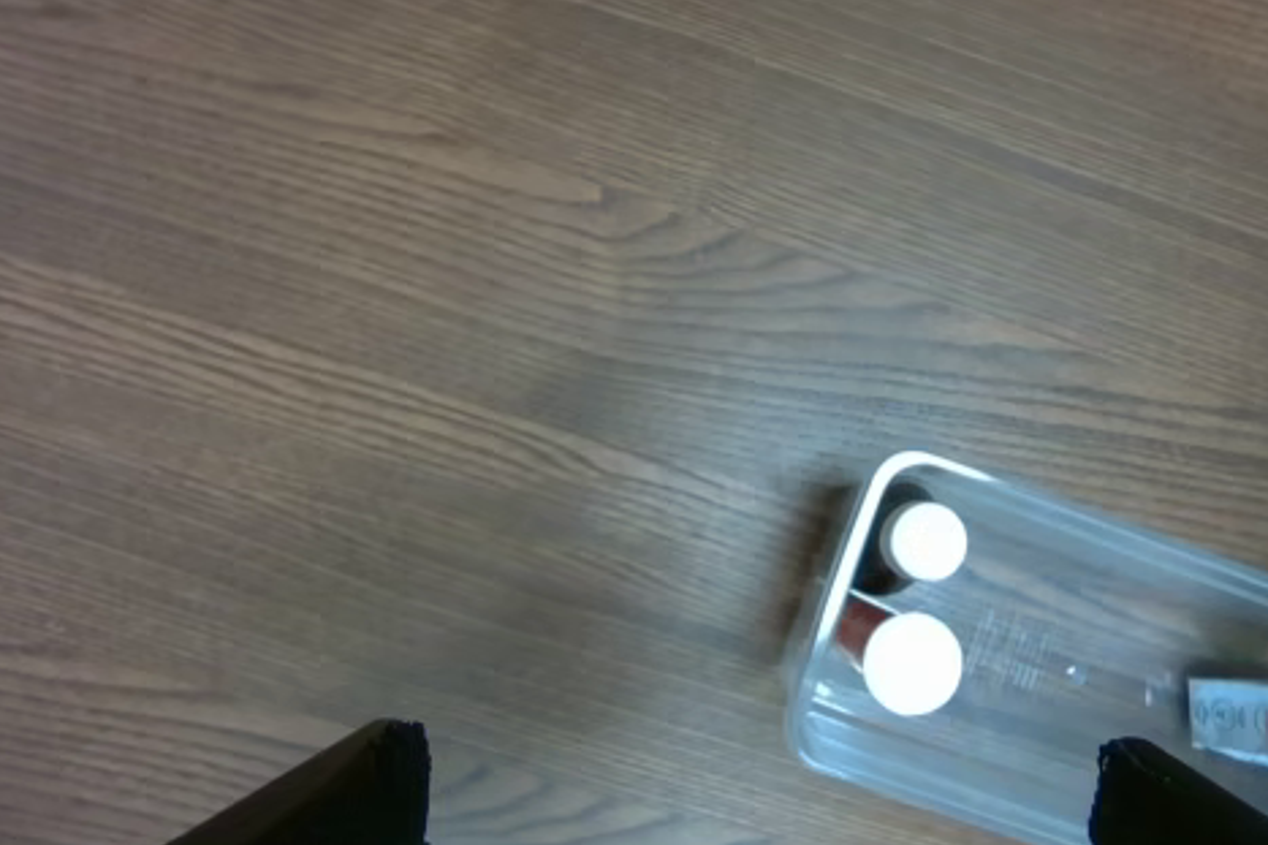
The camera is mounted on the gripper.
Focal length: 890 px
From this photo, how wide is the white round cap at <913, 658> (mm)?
35
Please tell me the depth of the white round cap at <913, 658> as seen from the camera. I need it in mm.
300
